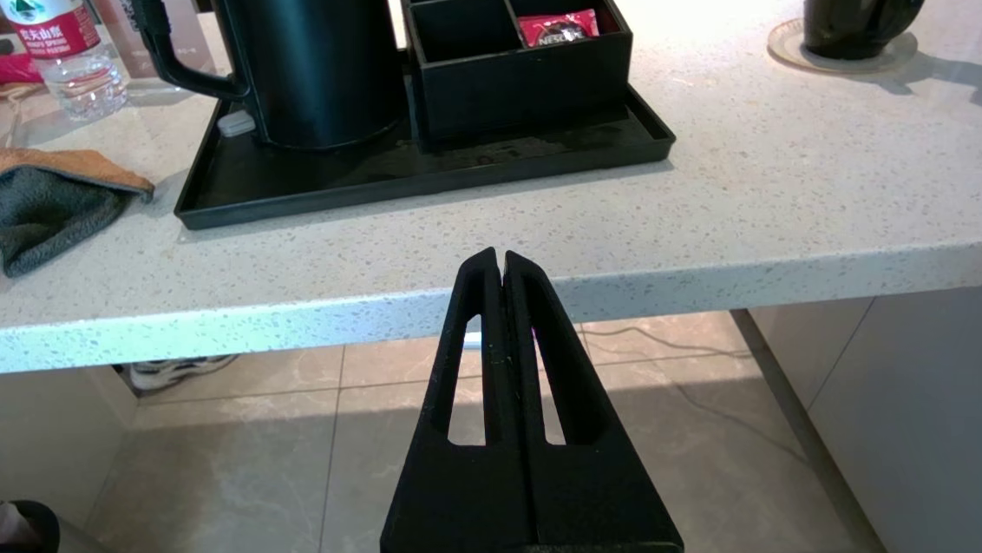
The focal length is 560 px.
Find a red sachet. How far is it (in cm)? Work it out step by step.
Pixel: (545, 24)
Edges: (523, 32), (597, 23)
Size in pixels = sqrt((597 - 523)**2 + (32 - 23)**2) = 75 px
Real size ~ 6.2 cm
Depth = focal length * real size / size in pixels = 560 * 6.2 / 75 = 46.3 cm
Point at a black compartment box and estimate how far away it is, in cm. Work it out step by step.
Pixel: (495, 85)
Edges: (412, 62), (630, 32)
Size in pixels = sqrt((630 - 412)**2 + (62 - 32)**2) = 220 px
Real size ~ 16.7 cm
Depth = focal length * real size / size in pixels = 560 * 16.7 / 220 = 42.5 cm
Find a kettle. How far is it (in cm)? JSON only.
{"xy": [314, 81], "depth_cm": 42.2}
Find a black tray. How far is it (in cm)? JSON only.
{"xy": [252, 182], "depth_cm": 43.3}
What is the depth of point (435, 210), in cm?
39.3
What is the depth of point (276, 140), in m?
0.460
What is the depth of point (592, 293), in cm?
33.7
